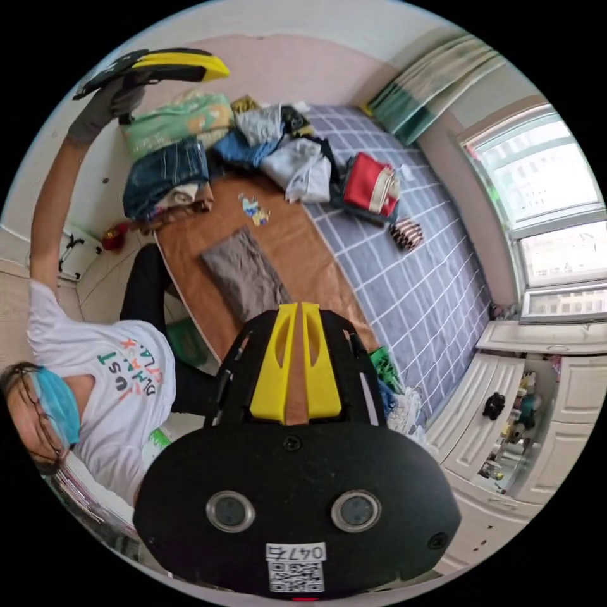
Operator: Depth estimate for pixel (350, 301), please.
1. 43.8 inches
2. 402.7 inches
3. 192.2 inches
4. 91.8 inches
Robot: 1.
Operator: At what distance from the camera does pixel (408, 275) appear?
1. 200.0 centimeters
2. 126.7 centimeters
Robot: 2.
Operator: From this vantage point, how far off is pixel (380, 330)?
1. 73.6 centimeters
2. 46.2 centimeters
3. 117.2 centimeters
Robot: 3.
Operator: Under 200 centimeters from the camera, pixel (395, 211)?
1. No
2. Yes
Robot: 2.
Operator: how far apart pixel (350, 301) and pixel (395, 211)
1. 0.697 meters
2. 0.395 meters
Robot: 1.
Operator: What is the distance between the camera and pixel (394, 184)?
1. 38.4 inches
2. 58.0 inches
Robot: 1.
